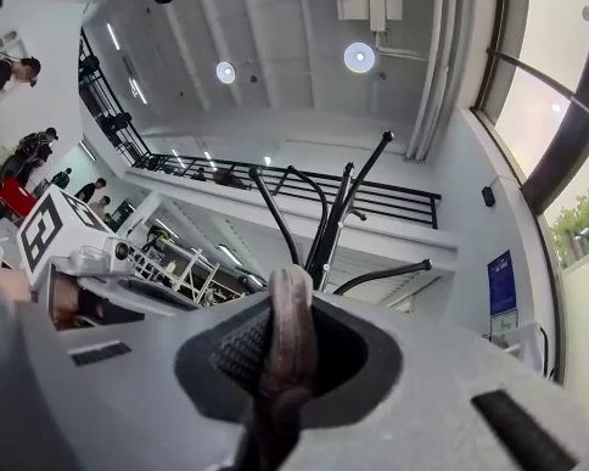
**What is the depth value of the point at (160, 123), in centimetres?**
611.9 centimetres

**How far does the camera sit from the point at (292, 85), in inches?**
147.6 inches

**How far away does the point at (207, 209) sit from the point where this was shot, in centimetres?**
292.7 centimetres

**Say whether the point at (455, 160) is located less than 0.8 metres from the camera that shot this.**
no

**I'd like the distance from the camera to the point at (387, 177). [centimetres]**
295.6 centimetres

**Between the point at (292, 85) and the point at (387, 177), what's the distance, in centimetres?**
337.1 centimetres

